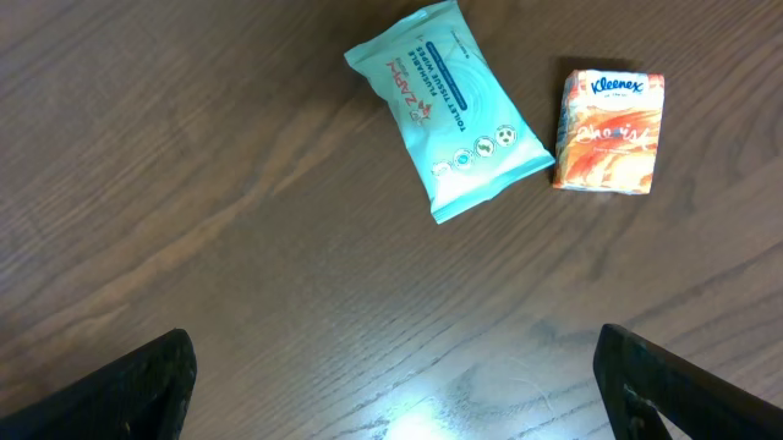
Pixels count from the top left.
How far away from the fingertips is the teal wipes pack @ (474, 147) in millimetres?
184 mm
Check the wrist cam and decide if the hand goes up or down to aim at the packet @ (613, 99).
up
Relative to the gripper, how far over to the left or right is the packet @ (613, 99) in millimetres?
right 136 mm
